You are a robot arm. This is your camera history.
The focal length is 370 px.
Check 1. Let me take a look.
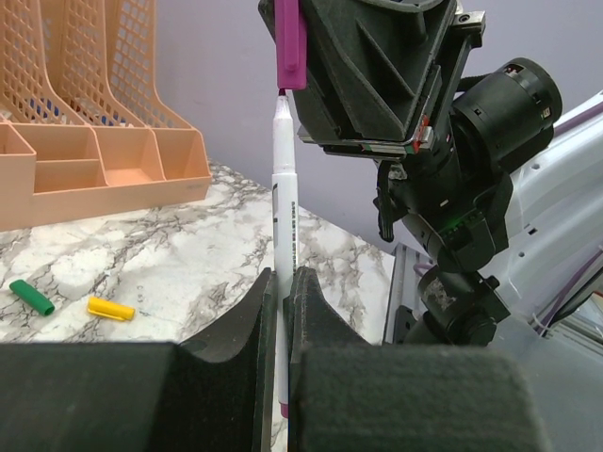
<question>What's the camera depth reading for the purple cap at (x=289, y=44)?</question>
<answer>~13.1 cm.</answer>
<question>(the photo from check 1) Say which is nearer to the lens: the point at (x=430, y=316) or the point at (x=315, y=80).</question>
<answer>The point at (x=315, y=80).</answer>
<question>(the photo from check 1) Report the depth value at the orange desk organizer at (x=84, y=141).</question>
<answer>~43.9 cm.</answer>
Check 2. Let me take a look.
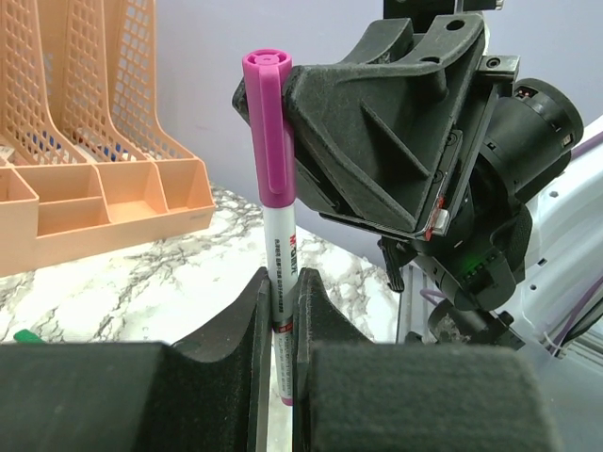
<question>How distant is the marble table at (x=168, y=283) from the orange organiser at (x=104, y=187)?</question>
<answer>~15.0 cm.</answer>
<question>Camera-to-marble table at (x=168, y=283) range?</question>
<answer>~44.7 cm.</answer>
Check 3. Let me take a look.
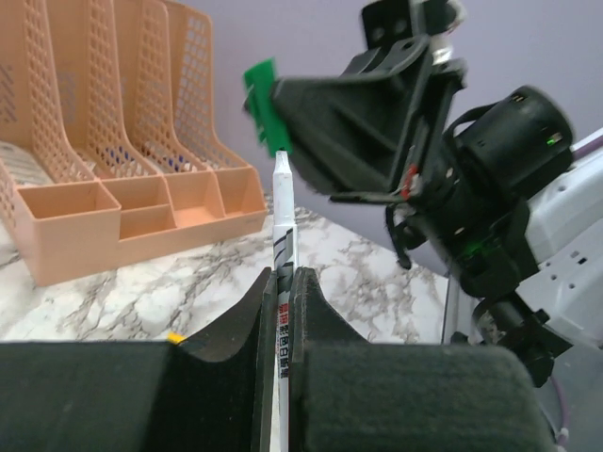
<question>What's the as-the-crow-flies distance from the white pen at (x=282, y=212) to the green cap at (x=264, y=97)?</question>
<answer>~5.1 cm.</answer>
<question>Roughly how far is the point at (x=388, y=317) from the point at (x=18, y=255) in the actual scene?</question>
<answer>~47.7 cm.</answer>
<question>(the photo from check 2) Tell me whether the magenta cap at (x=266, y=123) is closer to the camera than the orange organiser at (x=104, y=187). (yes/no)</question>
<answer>Yes.</answer>
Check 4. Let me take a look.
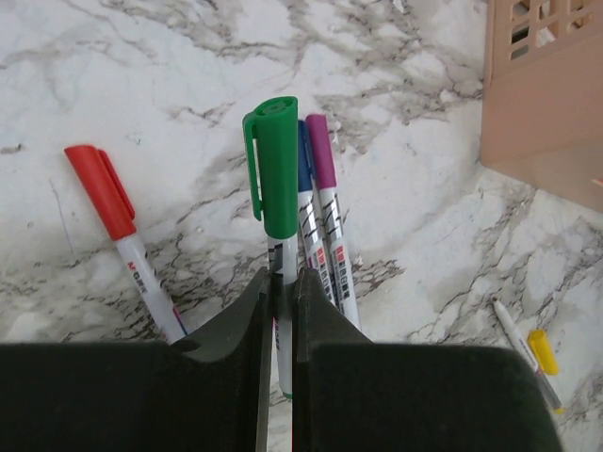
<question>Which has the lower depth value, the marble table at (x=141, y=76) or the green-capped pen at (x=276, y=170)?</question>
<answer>The green-capped pen.</answer>
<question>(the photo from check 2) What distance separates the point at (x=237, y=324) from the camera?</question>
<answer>~8.9 cm.</answer>
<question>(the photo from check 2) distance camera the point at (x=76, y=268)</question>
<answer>~41.0 cm.</answer>
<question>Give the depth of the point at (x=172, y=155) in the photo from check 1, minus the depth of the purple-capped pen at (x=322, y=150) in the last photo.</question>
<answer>35.4 cm.</answer>
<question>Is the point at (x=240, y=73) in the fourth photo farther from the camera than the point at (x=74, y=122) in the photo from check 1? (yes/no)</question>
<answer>No.</answer>
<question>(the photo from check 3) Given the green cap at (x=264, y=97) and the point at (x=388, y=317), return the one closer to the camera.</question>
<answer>The green cap at (x=264, y=97).</answer>
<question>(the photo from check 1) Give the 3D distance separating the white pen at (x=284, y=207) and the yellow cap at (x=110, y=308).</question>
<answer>~27.5 cm.</answer>
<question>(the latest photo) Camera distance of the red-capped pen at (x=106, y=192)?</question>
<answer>~15.3 cm.</answer>
